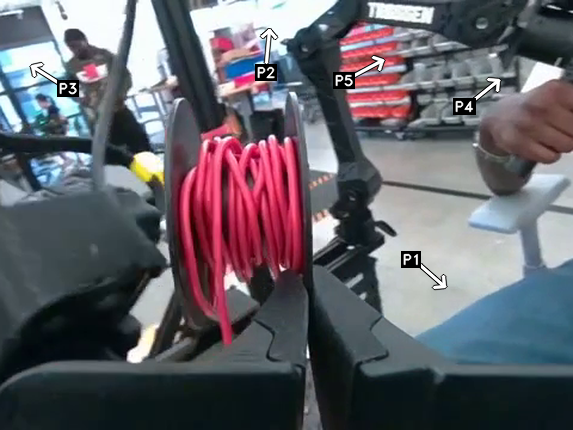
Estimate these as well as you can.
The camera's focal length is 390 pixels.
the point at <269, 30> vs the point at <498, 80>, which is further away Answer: It's the point at <269, 30>.
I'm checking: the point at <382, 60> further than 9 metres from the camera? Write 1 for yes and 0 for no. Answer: 0
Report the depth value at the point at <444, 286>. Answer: Looks like 1.81 metres.
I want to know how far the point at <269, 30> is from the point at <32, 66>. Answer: The distance is about 2.97 metres.
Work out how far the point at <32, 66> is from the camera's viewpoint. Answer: Roughly 4.41 metres.
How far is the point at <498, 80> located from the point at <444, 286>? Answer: Roughly 2.13 metres in a straight line.
